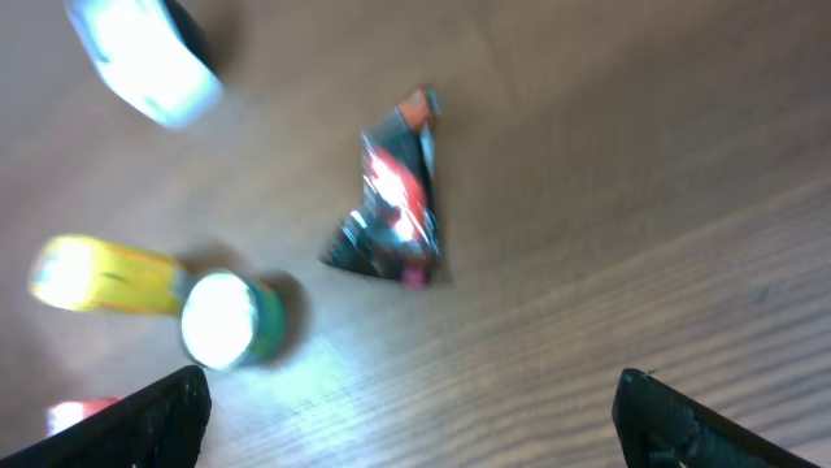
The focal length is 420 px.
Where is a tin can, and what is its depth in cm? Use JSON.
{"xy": [96, 274], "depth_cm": 31.7}
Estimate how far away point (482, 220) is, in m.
0.284
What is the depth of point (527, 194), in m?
0.275
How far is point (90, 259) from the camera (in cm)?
31.8
